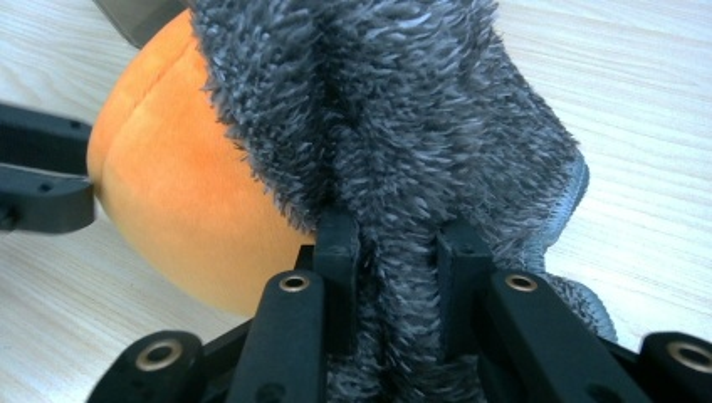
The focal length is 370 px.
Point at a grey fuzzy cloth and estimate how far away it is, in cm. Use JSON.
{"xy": [382, 109], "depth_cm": 7.7}
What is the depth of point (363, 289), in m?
0.087
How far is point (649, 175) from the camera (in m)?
0.206
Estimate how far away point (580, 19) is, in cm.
28.3
